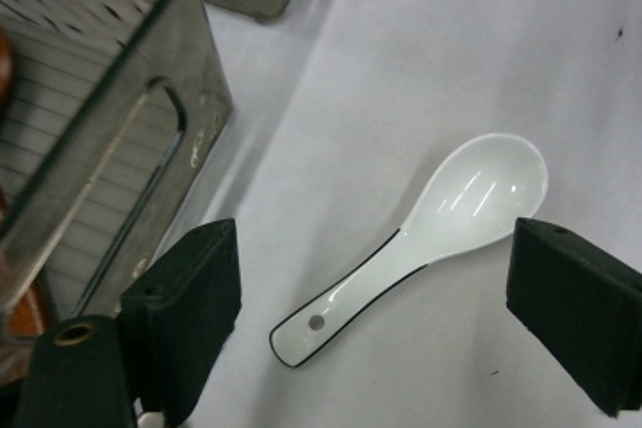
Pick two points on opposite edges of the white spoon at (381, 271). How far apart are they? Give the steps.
True size ≈ 13.5 cm
Edge pixels: (277, 356), (536, 148)
Size in pixels = √((536 - 277)² + (356 - 148)²) = 332 px
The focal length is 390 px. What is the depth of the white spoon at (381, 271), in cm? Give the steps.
Distance = focal length × true size / size in pixels = 390 × 13.5 / 332 = 15.9 cm
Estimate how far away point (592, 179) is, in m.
0.19
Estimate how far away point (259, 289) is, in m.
0.16
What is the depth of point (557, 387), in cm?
15.6
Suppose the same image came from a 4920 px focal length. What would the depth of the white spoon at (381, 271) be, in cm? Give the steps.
Distance = focal length × true size / size in pixels = 4920 × 13.5 / 332 = 200.1 cm
